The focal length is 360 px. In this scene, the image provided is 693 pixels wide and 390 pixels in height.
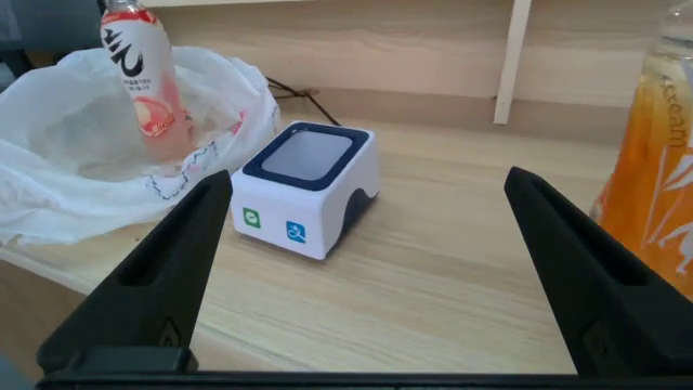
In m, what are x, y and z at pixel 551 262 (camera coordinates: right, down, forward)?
(0.055, 0.018, 0.094)

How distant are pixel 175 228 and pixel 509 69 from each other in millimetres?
472

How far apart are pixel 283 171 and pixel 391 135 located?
0.229 metres

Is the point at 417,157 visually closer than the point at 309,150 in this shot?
No

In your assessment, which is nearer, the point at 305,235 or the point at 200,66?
the point at 305,235

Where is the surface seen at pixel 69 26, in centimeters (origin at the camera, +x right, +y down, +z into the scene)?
(-52.3, -32.1, 66.6)

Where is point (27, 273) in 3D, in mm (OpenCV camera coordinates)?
(-283, 70, 313)

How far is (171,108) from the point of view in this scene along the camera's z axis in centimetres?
44.5

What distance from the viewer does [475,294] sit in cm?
25.8

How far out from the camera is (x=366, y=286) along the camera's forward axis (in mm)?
271

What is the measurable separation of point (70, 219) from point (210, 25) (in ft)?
1.773

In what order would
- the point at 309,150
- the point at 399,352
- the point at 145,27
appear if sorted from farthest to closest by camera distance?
1. the point at 145,27
2. the point at 309,150
3. the point at 399,352

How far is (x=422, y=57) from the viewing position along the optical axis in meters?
0.595

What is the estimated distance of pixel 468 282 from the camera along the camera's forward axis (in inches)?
10.54

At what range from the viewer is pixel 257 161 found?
313 millimetres

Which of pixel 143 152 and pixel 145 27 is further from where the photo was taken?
pixel 143 152

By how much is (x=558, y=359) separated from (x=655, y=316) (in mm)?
181

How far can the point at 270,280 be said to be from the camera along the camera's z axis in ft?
0.927

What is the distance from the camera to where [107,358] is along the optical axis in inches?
2.28

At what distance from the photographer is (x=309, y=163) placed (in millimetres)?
304

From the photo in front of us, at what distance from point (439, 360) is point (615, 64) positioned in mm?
485

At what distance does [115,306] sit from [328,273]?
0.223 meters

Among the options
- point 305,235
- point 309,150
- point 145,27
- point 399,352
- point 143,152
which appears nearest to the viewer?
point 399,352
